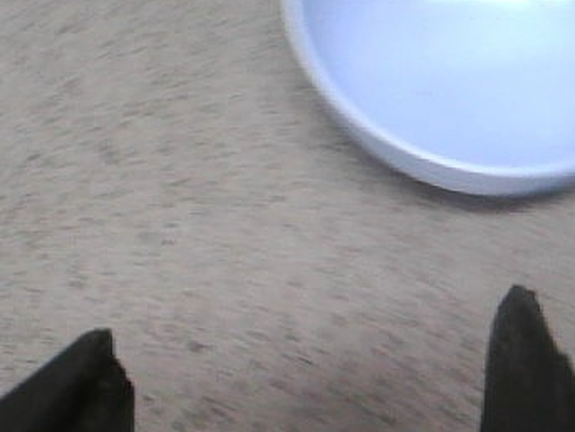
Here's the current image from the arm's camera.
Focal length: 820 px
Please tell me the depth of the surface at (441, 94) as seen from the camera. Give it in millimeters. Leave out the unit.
311
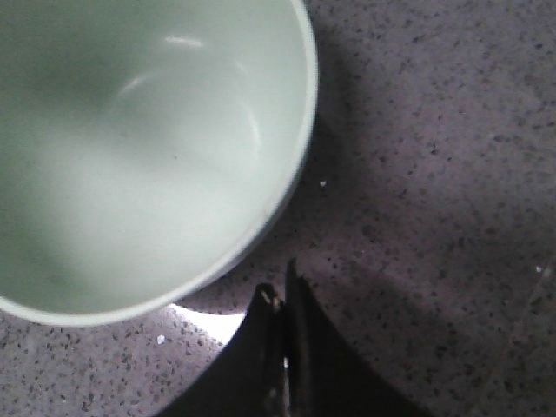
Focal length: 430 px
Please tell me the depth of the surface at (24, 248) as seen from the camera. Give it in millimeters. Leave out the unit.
144
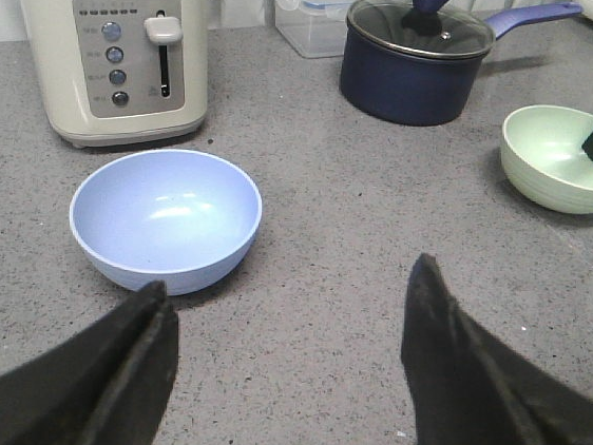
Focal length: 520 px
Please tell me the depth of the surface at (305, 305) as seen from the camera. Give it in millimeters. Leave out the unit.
393
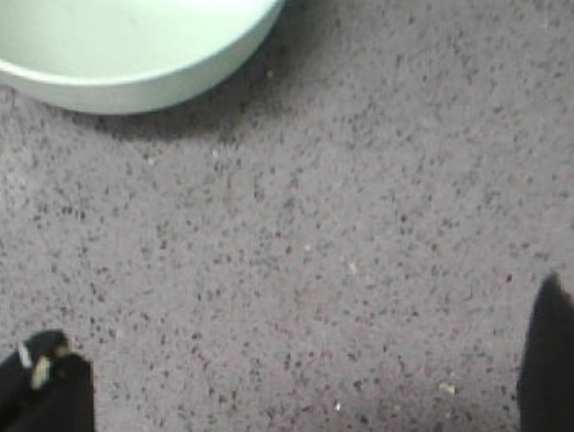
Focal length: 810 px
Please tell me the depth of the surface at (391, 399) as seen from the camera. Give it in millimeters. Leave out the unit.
264
